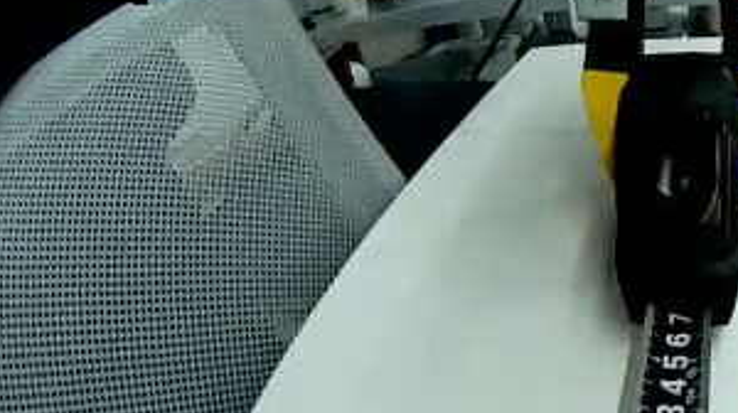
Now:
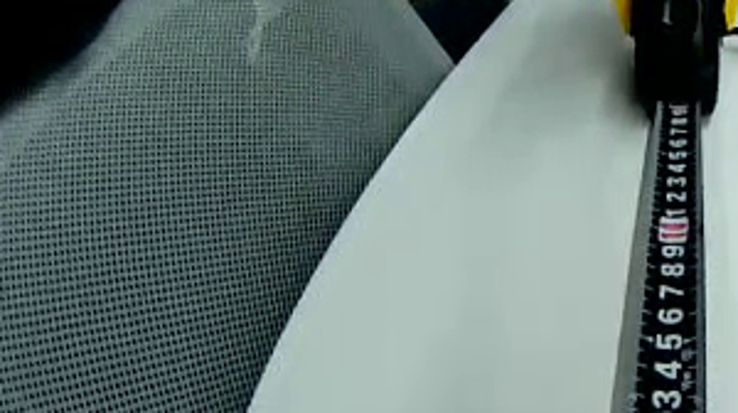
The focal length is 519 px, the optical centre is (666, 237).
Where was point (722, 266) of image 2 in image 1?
out of view
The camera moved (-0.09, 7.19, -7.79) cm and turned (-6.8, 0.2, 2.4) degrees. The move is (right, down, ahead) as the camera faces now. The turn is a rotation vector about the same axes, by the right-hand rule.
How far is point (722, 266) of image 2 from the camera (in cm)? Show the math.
In image 1: out of view, so can't triangulate
Estimated depth ≈ 20.5 cm
